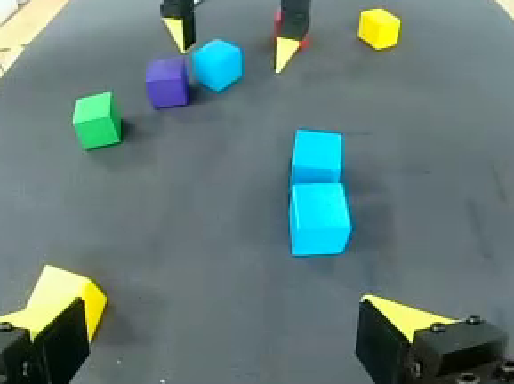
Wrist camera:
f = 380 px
Query: A box must be placed so both the green cube near (95, 112) and the small light blue cube near (217, 63) are to its left in the image. Which one should it sit just beside, the small light blue cube near (217, 63) or the green cube near (95, 112)?
A: the green cube B: the small light blue cube
Result: B: the small light blue cube
Query: If the small light blue cube near (217, 63) were pulled directly toward the green cube near (95, 112), would it move to the left or right in the image?
A: right B: left
Result: B: left
Query: Suppose two grippers wait at opposite side edges of the image. Which one, right or left, has the shorter reach to the purple cube near (166, 77)?
A: left B: right
Result: A: left
